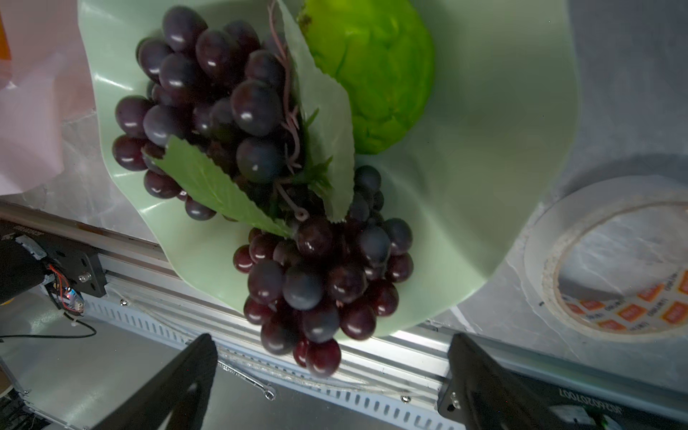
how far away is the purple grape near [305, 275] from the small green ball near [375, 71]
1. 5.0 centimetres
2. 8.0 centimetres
2

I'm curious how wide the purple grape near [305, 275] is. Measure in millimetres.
18 millimetres

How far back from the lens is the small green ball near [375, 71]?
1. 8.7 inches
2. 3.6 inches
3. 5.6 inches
2

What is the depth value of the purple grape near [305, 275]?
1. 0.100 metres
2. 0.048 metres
1

